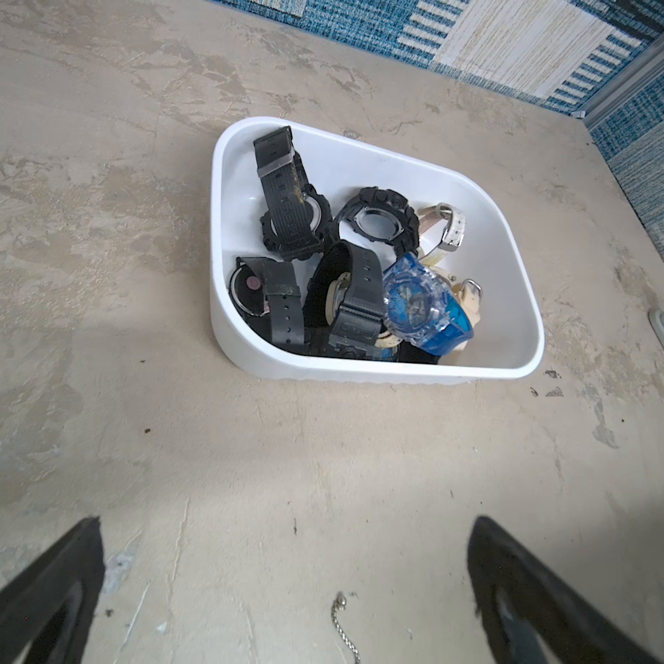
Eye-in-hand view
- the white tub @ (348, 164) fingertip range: 25 cm.
